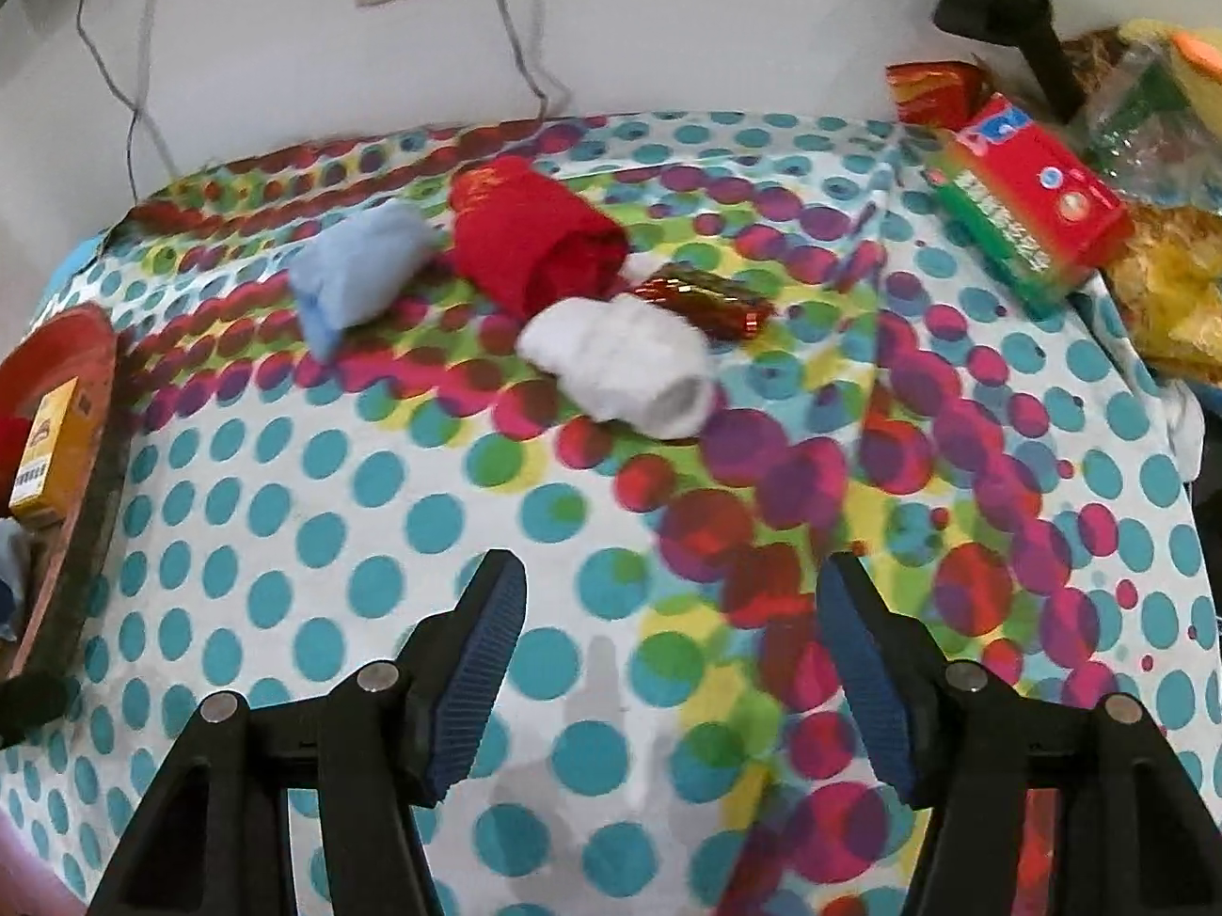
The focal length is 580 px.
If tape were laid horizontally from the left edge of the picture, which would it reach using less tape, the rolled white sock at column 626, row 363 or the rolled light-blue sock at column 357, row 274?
The rolled light-blue sock

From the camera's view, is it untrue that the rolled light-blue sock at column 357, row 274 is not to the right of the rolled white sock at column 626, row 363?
No

